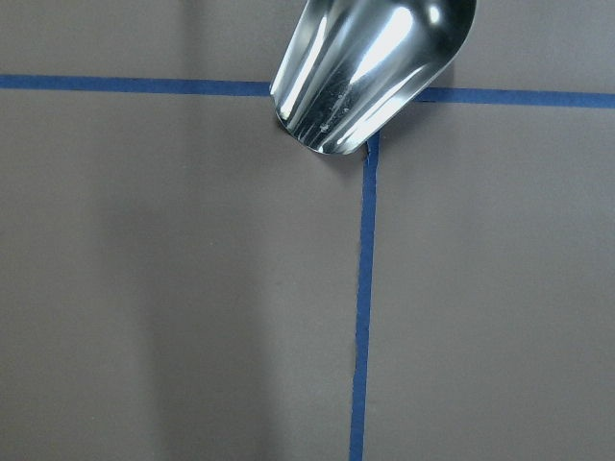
**Question:** From where this photo was taken, how far away is point (96, 274)? Use a full sentence.
**Answer:** From the look of it, point (96, 274) is 32.7 centimeters from the camera.

**Question:** How long would a straight line from point (571, 221) to point (247, 346) be? Use a full sentence.
**Answer:** The vector from point (571, 221) to point (247, 346) has a length of 24.9 centimeters.

**Question:** Would point (419, 222) be more than 70 centimeters from the camera in this shot? Yes or no?
**Answer:** no

**Question:** Estimate the camera's range to point (153, 382). Use a full sentence.
**Answer:** The range from the camera to point (153, 382) is 33.4 centimeters.

**Question:** Compute the depth of point (571, 221) in camera coordinates. Use a full sentence.
**Answer:** The depth at point (571, 221) is 31.2 centimeters.

**Question:** For this image, determine the depth of point (247, 346). Use a full sentence.
**Answer:** Point (247, 346) sits 32.9 centimeters from the camera.

**Question:** What depth would a depth sensor at the camera report for point (570, 261)? Use a full sentence.
**Answer:** The depth of point (570, 261) is 31.5 centimeters.

